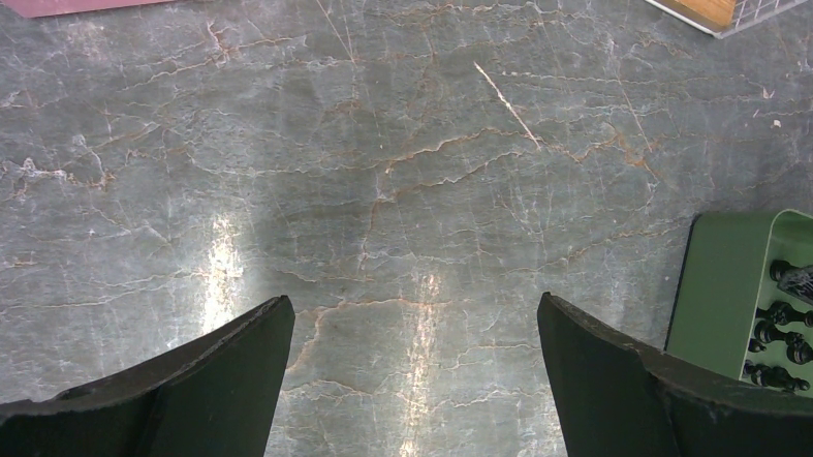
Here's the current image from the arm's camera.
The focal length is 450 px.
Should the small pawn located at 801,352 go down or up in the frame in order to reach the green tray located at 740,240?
up
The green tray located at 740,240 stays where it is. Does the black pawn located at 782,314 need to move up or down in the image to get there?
up
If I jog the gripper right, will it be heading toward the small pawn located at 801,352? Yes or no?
Yes
